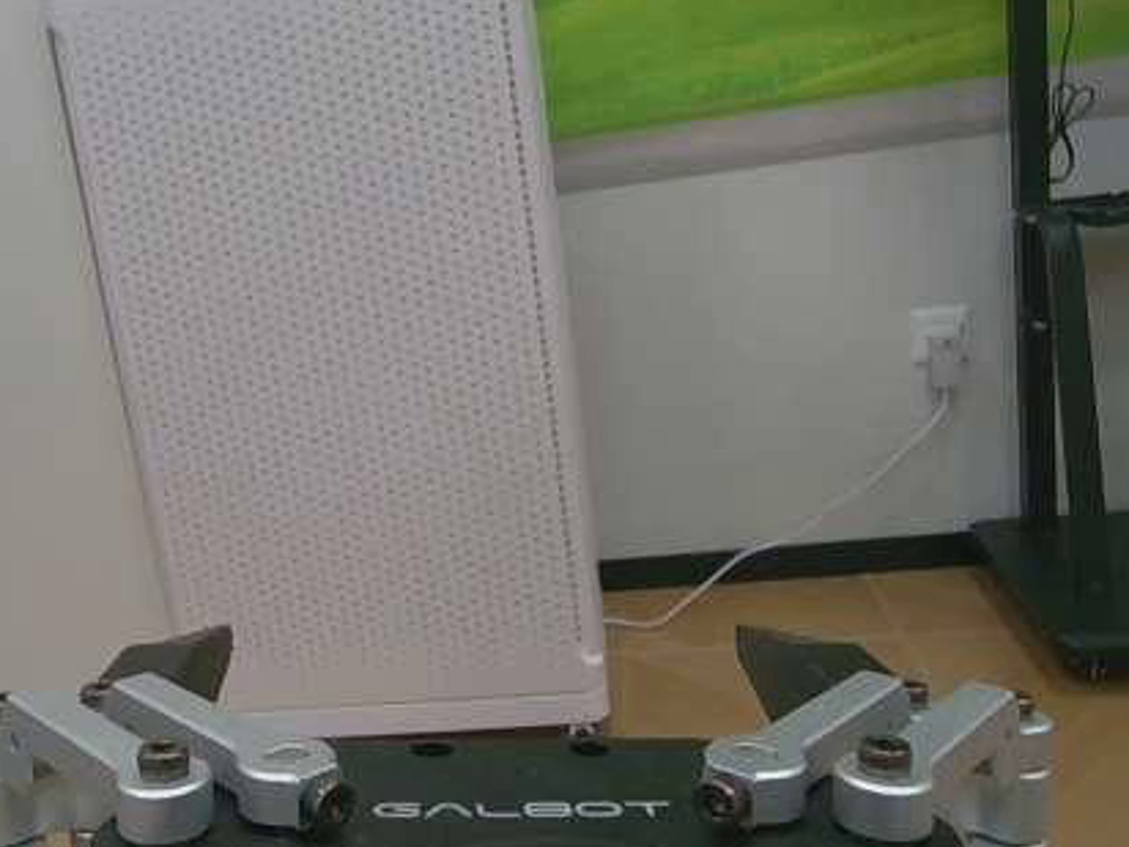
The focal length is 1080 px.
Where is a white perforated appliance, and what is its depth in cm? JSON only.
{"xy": [302, 94], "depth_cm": 121.0}
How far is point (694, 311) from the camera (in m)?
1.72
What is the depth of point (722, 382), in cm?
174.4
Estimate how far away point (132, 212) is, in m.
1.27
